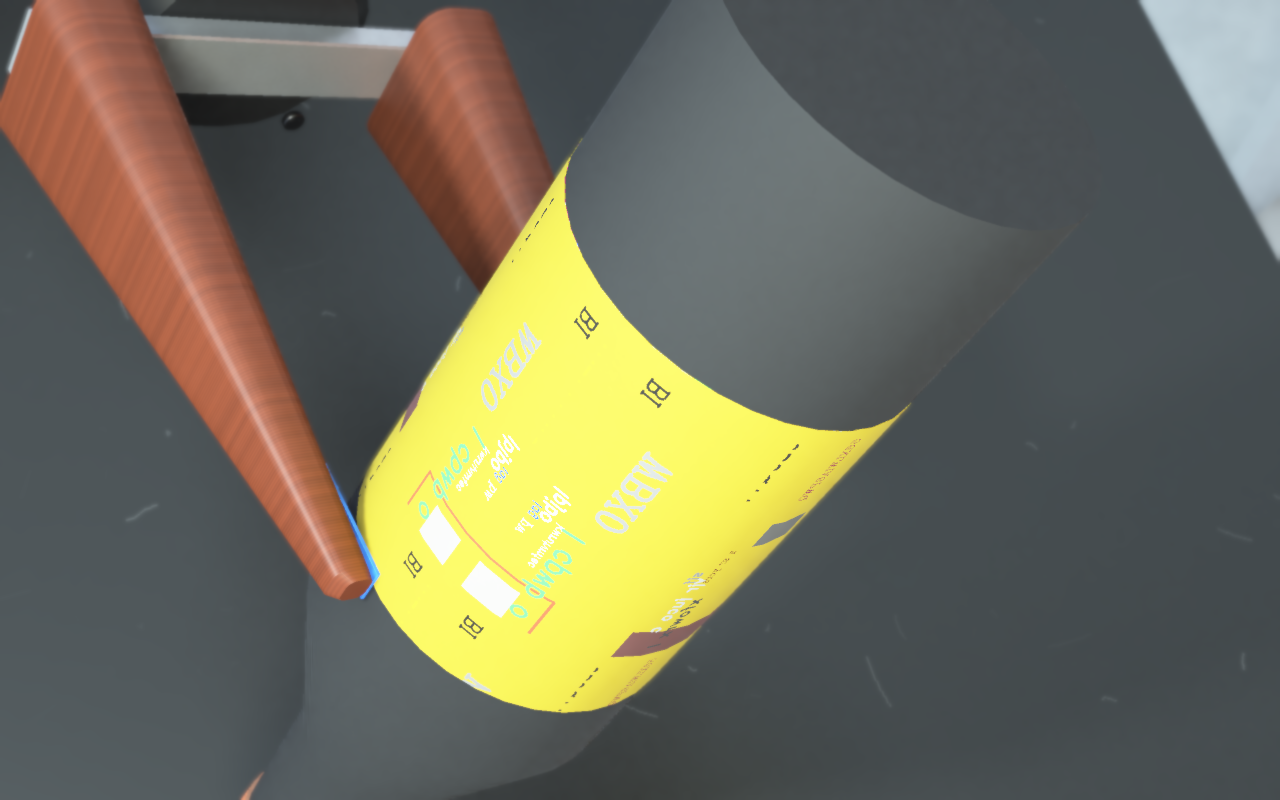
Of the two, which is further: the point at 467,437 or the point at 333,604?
the point at 333,604

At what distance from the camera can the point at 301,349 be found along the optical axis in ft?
1.509

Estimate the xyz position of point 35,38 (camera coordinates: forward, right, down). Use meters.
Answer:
(0.303, -0.106, -0.064)

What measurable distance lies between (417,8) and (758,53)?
32.6 cm

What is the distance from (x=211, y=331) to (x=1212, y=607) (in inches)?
10.57

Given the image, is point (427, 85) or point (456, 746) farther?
point (427, 85)

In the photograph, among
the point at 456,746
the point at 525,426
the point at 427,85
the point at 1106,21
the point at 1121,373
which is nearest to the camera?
the point at 525,426

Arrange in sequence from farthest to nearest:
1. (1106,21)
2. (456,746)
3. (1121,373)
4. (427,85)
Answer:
1. (1106,21)
2. (1121,373)
3. (427,85)
4. (456,746)

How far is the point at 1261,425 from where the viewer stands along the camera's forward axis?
45.4cm

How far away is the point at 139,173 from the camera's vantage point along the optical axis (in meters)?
0.290

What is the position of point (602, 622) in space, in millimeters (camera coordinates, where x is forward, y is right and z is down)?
(258, -6, 33)

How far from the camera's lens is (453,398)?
25.5cm

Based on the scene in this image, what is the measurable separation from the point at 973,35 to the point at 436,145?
14.7 centimetres

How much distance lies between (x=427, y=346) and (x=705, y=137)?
0.854ft

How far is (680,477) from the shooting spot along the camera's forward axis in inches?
9.25

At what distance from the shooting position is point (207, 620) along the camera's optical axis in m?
0.427

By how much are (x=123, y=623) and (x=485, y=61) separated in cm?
17.4

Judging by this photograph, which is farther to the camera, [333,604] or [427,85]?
[427,85]

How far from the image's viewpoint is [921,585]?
434mm

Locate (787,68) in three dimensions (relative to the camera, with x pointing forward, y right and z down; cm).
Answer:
(20.3, 1.7, -3.9)

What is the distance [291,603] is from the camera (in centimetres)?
42.9

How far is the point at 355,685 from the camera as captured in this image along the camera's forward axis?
283 millimetres
